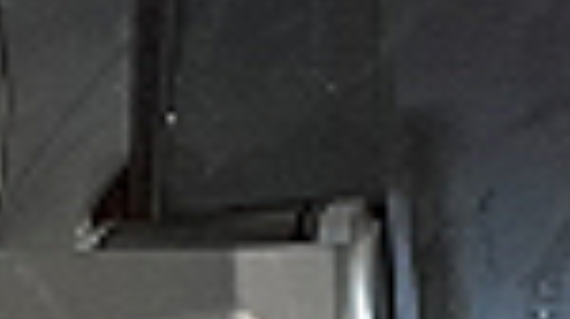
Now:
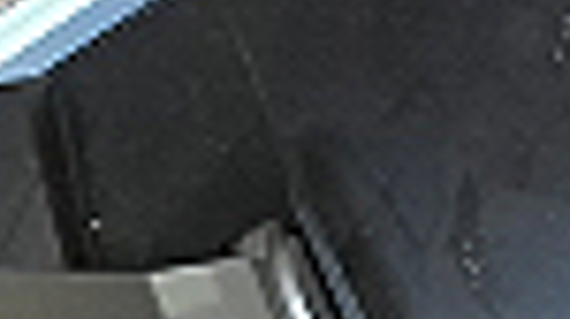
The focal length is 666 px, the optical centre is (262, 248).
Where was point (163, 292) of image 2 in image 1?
[242, 272]
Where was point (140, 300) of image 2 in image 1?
[220, 278]
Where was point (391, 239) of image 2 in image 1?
[472, 252]
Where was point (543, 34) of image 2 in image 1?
out of view
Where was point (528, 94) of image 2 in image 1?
out of view
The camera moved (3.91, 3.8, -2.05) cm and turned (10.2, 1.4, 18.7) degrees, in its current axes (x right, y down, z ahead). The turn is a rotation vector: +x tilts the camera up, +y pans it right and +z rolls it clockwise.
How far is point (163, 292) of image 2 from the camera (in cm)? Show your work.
In image 1: (242, 272)
Lens distortion: small
With the camera's turn undone = (242, 272) rotated by (-10.2, -1.4, -18.7) degrees = (254, 399)
Shift in y = 399 - 292 = 107 px
Pixels from centre = 399 - 248 = 151 px
Depth = (focal length · move down - pixels from centre · move ahead) / shift = (666 · 3.8 - 151 · (-2.05)) / 107 = (2530.8 - (-309.55)) / 107 = 2840.35 / 107 = 26.5 cm
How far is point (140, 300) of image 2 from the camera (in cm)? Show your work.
In image 1: (220, 278)
Lens distortion: small
With the camera's turn undone = (220, 278) rotated by (-10.2, -1.4, -18.7) degrees = (234, 412)
Shift in y = 412 - 300 = 112 px
Pixels from centre = 412 - 248 = 164 px
Depth = (focal length · move down - pixels from centre · move ahead) / shift = (666 · 3.8 - 164 · (-2.05)) / 112 = (2530.8 - (-336.2)) / 112 = 2867 / 112 = 25.6 cm
